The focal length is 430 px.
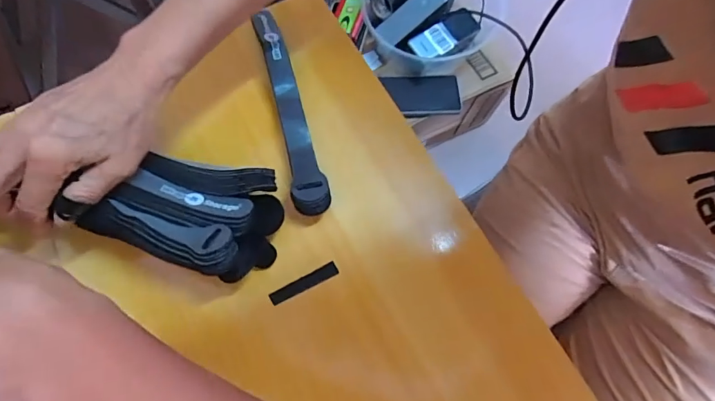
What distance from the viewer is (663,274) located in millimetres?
426

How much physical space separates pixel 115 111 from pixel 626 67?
30.5 centimetres

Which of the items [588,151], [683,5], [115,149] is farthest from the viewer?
[588,151]

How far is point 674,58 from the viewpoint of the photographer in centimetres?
24.0

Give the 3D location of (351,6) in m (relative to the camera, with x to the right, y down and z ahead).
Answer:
(-0.013, -0.347, 0.750)

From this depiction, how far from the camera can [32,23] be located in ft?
3.212

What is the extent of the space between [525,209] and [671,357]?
19.1 centimetres

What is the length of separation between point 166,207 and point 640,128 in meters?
0.302

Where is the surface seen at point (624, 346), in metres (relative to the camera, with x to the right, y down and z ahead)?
(0.271, 0.149, 0.479)

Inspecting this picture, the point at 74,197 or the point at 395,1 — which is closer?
the point at 74,197

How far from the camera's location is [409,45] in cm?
73.5

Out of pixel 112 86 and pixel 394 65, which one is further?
pixel 394 65

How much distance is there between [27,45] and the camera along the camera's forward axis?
1.008 metres

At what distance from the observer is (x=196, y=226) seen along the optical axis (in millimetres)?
281

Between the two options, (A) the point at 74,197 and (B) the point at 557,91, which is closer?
(A) the point at 74,197

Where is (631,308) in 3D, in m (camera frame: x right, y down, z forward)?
(0.283, 0.112, 0.486)

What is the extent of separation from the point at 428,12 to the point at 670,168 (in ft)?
1.800

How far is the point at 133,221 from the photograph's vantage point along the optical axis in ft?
0.895

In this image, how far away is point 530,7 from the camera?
2.231ft

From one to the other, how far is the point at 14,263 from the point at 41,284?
2.0 cm

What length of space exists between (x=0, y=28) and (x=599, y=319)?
4.382 ft

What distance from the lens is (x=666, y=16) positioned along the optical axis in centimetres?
23.3

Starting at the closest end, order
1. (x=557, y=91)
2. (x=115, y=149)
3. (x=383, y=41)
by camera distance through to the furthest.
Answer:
(x=115, y=149)
(x=383, y=41)
(x=557, y=91)
